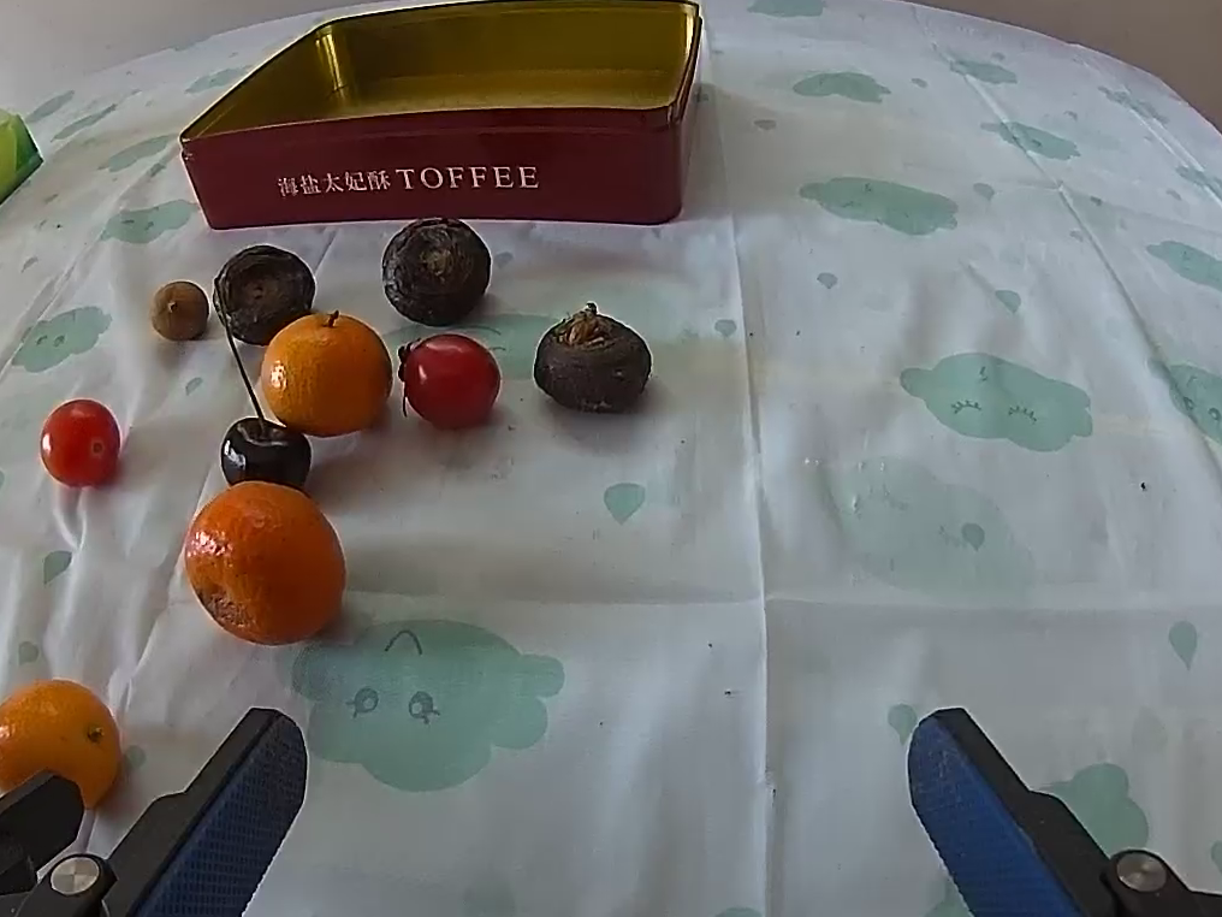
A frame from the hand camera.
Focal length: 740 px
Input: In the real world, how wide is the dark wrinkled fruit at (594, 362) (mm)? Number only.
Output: 34
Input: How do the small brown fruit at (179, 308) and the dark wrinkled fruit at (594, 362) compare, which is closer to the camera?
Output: dark wrinkled fruit
